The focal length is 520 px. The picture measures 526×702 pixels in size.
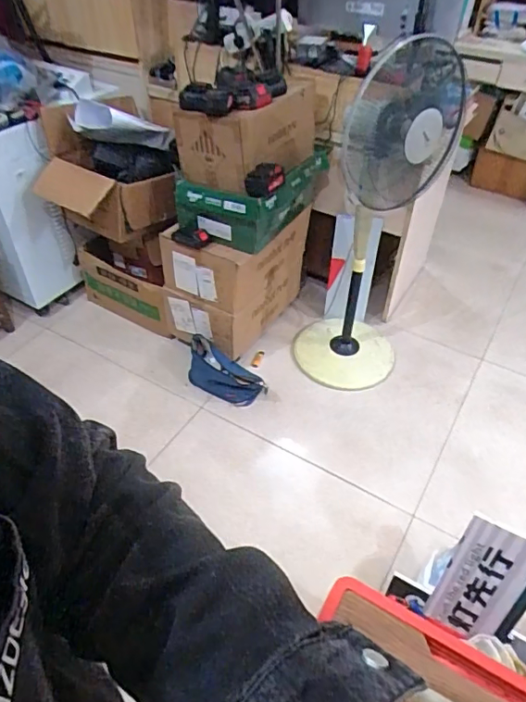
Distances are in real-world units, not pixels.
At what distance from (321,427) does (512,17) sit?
1.798 m

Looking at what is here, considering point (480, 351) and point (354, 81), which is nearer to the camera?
point (354, 81)

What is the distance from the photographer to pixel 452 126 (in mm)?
1513

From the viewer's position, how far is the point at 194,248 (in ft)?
5.597

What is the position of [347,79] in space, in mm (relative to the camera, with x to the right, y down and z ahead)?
(234, -750, 1426)

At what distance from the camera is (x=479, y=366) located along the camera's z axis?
2006 millimetres

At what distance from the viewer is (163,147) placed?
5.790 ft

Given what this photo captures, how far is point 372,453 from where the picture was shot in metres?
1.797

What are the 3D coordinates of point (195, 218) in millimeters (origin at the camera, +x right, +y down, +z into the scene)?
(-214, -424, 1647)

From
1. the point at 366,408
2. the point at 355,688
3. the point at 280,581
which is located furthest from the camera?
the point at 366,408

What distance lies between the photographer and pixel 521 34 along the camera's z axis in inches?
83.06

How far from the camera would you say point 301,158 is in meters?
1.620

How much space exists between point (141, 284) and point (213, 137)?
2.330 feet

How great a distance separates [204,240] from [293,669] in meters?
1.521

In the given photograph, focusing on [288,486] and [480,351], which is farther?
[480,351]

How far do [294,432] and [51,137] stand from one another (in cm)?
132.1

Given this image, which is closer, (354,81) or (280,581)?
(280,581)

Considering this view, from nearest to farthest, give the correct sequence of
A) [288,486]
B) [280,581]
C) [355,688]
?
[355,688]
[280,581]
[288,486]

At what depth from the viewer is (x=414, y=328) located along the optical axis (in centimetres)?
211.8

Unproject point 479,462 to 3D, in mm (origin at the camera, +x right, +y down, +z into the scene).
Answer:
(712, 367, 1701)

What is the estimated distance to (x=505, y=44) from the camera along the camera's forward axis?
2.148 meters

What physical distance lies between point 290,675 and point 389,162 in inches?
50.86

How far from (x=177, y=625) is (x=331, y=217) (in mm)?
1776
